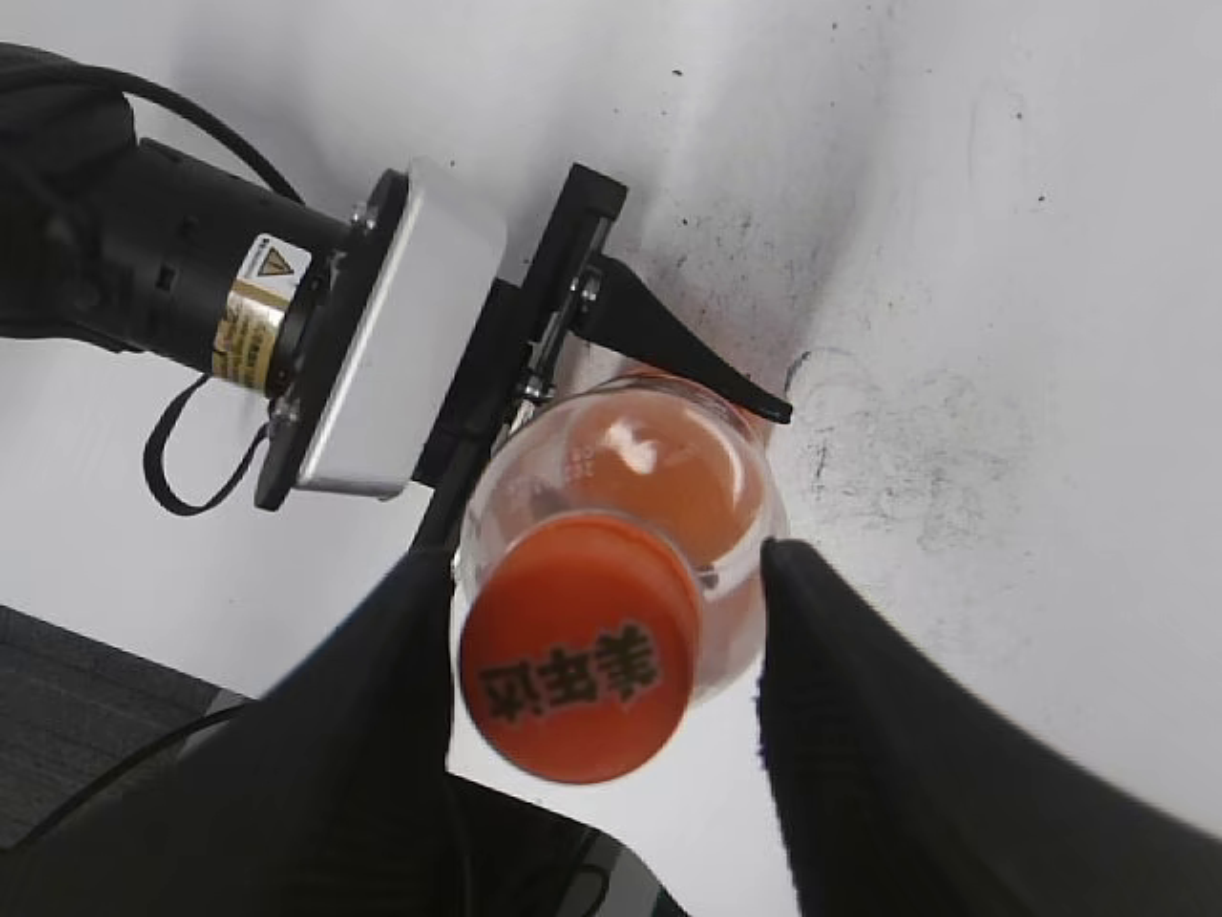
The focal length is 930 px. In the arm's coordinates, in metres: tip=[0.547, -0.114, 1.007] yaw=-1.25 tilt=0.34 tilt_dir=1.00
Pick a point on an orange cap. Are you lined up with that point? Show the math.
Orange cap: at (577, 648)
Spot straight below the gripper: (606, 619)
Error right in the picture: about -0.001 m
Error up in the picture: about 0.001 m
Picture right, in the arm's axes = (cos(yaw), sin(yaw)) = (cos(-1.25), sin(-1.25)) = (0.315, -0.949)
Picture up, in the arm's axes = (-sin(yaw), cos(yaw)) = (0.949, 0.315)
Move = error right * picture right + error up * picture up = -0.001 * (0.315, -0.949) + 0.001 * (0.949, 0.315) = (0.001, 0.001) m
New position = tip + move = (0.547, -0.114) + (0.001, 0.001) = (0.548, -0.113) m
Length of the move = sqrt(0.001^2 + 0.001^2) = 0.001 m
Lined up (within 0.02 m)? 0.001 < 0.02, so yes
